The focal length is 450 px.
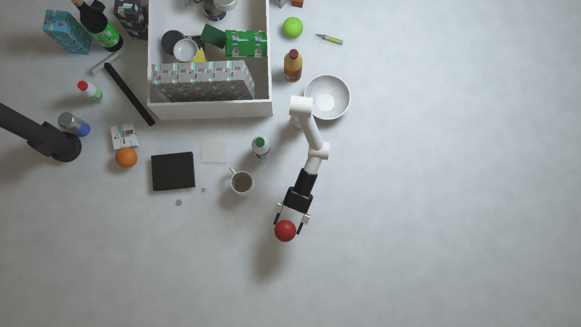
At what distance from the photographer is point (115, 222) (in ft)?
5.080

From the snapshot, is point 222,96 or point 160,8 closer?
point 222,96

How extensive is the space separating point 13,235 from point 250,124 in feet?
2.923

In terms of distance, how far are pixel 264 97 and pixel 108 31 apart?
57.5 centimetres

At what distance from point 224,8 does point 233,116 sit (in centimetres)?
37.2

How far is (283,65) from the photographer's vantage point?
1656mm

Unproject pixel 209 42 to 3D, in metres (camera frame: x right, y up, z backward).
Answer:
(-0.282, 0.423, -1.577)

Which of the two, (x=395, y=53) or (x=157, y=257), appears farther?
(x=395, y=53)

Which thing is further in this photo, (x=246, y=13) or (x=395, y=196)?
(x=246, y=13)

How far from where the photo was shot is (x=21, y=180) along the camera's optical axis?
1.568m

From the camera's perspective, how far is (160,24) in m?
1.618

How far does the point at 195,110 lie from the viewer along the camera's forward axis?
1517 millimetres

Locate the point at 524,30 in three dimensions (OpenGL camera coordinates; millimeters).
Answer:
(878, 501, -1695)

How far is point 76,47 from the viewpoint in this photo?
1592 mm

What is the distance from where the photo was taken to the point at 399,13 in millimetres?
1699

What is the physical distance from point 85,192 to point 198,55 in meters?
0.615

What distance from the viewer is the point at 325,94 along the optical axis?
163.5 centimetres
